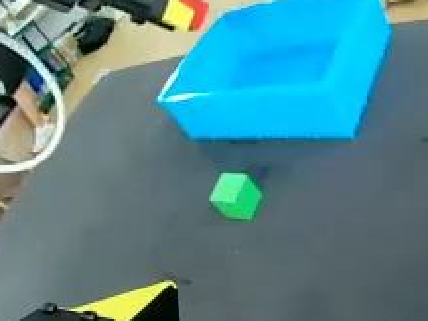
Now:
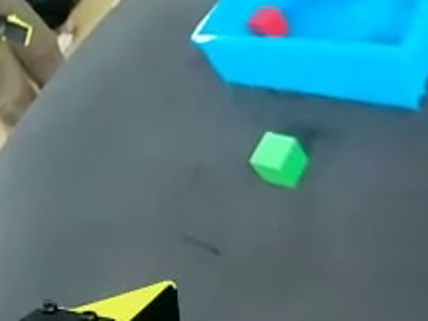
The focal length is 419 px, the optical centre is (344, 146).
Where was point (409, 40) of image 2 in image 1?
[329, 74]
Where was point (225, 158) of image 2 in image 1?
[191, 201]
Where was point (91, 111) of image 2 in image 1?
[78, 177]
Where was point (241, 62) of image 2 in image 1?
[200, 116]
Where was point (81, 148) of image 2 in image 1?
[71, 211]
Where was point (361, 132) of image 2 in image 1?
[308, 164]
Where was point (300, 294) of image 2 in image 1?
[260, 311]
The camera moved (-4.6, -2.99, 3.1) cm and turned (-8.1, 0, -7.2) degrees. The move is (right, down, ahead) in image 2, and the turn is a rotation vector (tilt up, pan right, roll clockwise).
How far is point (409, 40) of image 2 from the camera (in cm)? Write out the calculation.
Match in image 1: (329, 74)
Lens distortion: small
Without the rotation = (329, 74) rotated by (8.1, 0, 7.2) degrees = (342, 10)
Parallax in x = 342 - 409 = -67 px
Pixels from centre = 342 - 344 = -2 px
Depth = (focal length · move right - pixels from centre · move ahead) / parallax = (419 · (-4.6) - (-2) · 3.1) / (-67) = (-1927.4 - (-6.2)) / (-67) = -1921.2 / (-67) = 28.7 cm
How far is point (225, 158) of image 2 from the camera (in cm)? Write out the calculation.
Match in image 1: (191, 201)
Lens distortion: too large to triangulate
Depth by eye ≈ 37.7 cm
